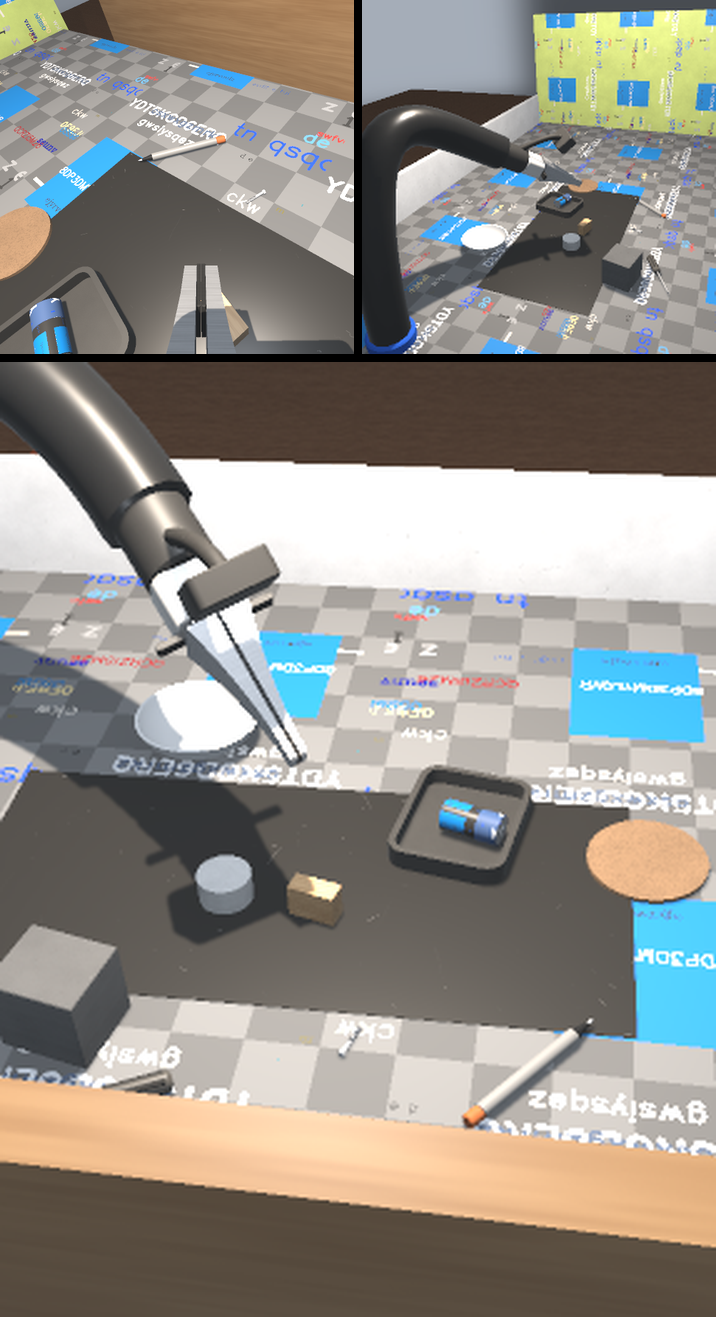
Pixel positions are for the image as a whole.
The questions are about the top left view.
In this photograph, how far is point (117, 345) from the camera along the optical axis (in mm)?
228

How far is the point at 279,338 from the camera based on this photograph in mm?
204

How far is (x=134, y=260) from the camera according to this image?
0.278 m

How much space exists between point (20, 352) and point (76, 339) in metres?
0.051

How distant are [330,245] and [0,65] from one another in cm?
86.5

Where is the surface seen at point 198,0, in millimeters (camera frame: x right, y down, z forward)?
(52, -424, 620)

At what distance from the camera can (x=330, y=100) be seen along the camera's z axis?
0.373 m

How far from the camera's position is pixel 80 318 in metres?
0.250

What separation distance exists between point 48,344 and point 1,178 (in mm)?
289

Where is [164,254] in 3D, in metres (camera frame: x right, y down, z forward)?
(-0.013, 0.081, 0.275)

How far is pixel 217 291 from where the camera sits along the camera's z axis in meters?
0.092

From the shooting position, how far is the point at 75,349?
0.234 m

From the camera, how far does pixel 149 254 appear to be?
10.97 inches

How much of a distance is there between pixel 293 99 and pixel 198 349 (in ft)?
1.181

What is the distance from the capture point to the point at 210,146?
36.5 centimetres

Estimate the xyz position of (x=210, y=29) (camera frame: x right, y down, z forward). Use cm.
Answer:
(8.6, -37.2, 65.1)
